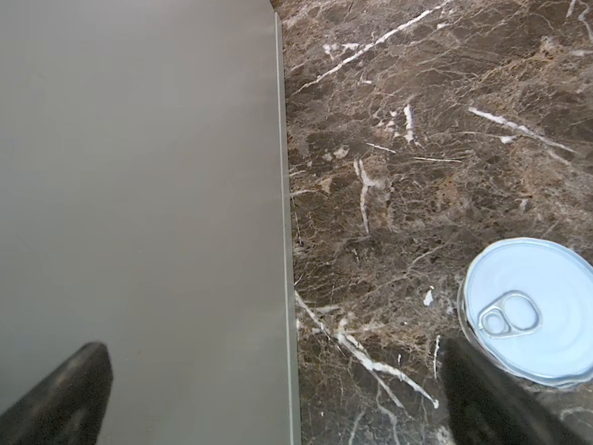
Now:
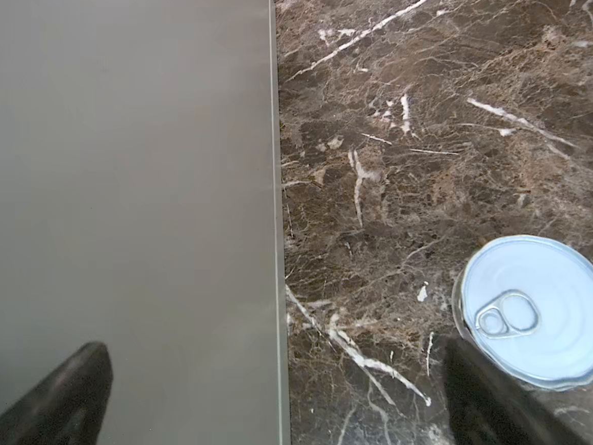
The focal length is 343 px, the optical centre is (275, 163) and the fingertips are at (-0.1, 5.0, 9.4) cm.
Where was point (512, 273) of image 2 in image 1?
[513, 275]
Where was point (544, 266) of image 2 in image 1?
[544, 267]
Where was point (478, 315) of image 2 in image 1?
[481, 316]
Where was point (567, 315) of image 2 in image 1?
[568, 314]
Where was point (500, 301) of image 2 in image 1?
[502, 302]
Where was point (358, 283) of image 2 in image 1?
[365, 289]
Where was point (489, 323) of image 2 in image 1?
[491, 323]
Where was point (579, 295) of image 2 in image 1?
[578, 294]
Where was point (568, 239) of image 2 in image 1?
[570, 242]
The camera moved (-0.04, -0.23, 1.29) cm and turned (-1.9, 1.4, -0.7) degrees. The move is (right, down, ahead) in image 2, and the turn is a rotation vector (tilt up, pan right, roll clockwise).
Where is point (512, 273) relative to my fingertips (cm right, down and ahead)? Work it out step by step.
Match in image 1: (513, 275)
Lens distortion: small
With the camera's turn undone = (513, 275) rotated by (1.9, -1.4, 0.7) degrees = (497, 264)
Shift in x = 497 − 512 = -15 px
Pixels from centre = 497 − 275 = 222 px
Depth = (focal length × move right − pixels from centre × move ahead) / shift = (343 × (-0.04) − 222 × 1.29) / (-15) = (-13.72 − 286.38) / (-15) = -300.1 / (-15) = 20.0 cm
Right of the camera ≈ 13.9 cm
Down from the camera ≈ 6.0 cm
From the fingertips = (right, down, depth) − fingertips = (13.9, 6.0, 20.0) − (-0.1, 5.0, 9.4) = (14.0, 1.0, 10.6) cm
If I closed now, would that point be between the fingertips? no
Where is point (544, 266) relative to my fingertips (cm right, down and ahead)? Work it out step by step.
Match in image 1: (544, 267)
Lens distortion: small
With the camera's turn undone = (544, 267) rotated by (1.9, -1.4, 0.7) degrees = (527, 256)
Shift in x = 527 − 544 = -17 px
Pixels from centre = 527 − 275 = 252 px
Depth = (focal length × move right − pixels from centre × move ahead) / shift = (343 × (-0.04) − 252 × 1.29) / (-17) = (-13.72 − 325.08) / (-17) = -338.8 / (-17) = 19.9 cm
Right of the camera ≈ 15.7 cm
Down from the camera ≈ 5.6 cm
From the fingertips = (right, down, depth) − fingertips = (15.7, 5.6, 19.9) − (-0.1, 5.0, 9.4) = (15.8, 0.6, 10.5) cm
If I closed now, would that point be between the fingertips? no
